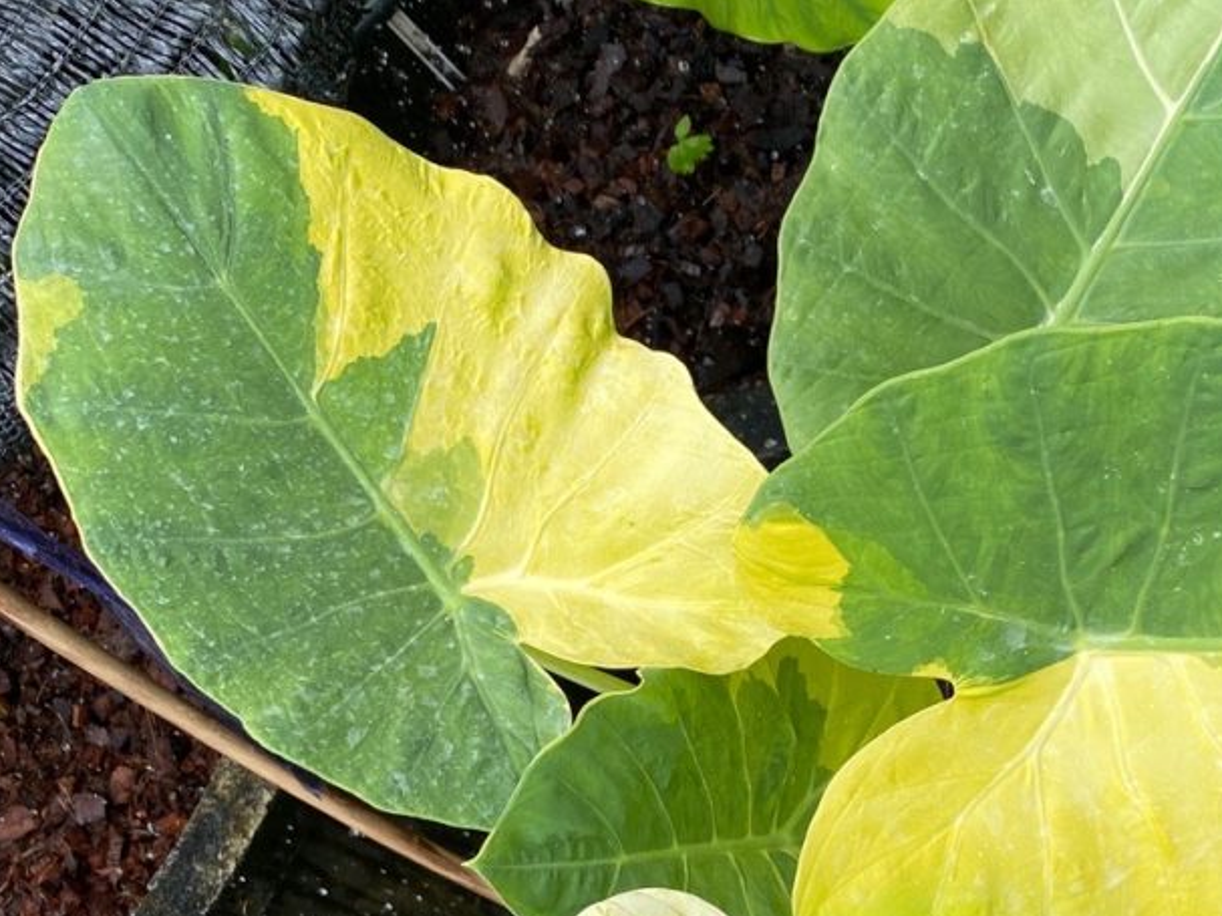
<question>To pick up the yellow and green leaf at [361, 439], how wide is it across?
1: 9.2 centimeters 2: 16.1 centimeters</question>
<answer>2</answer>
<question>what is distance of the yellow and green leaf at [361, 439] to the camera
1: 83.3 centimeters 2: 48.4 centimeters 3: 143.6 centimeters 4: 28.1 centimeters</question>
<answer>1</answer>
